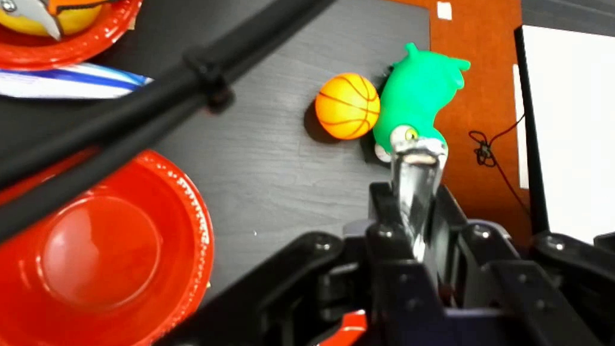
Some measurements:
depth of the white-and-blue tube
(Unit: cm) A rough figure will do. Answer in JSON.
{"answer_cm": 36}

Are the camera and the green toy animal more than 91 cm apart? Answer in JSON.
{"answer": false}

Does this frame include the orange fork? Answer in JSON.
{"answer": false}

Work out how far the orange toy basketball is from the camera's viewpoint. (Unit: cm) A rough figure will do. Answer in JSON.
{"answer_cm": 40}

